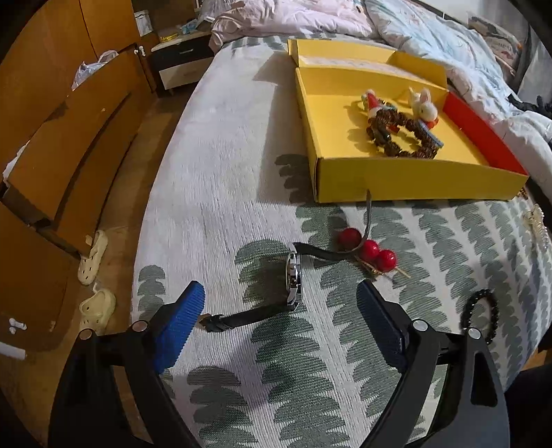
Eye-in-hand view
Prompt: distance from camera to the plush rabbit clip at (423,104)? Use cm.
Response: 22.6 cm

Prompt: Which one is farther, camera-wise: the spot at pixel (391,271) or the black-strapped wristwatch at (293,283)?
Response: The spot at pixel (391,271)

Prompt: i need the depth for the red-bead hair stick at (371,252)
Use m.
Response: 0.163 m

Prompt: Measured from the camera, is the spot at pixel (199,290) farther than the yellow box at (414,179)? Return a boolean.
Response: False

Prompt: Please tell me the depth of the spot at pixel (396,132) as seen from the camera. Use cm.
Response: 24.8 cm

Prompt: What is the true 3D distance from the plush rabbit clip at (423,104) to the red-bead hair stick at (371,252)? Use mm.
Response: 252 mm

